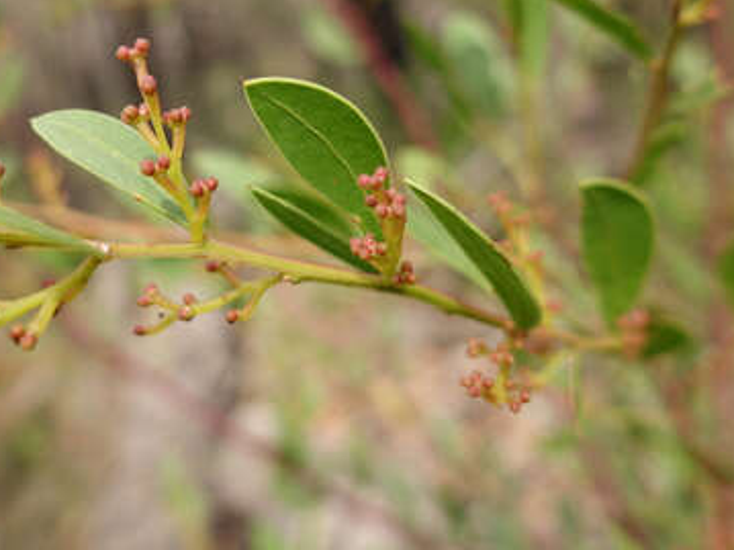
**Question:** Determine the physical width of the flower bud cluster at pixel (497, 381). (Unit: cm) Just the number.
**Answer:** 1.1

**Question:** What's the depth to the flower bud cluster at pixel (497, 381)? (Unit: cm) Just the number.
**Answer:** 13.0

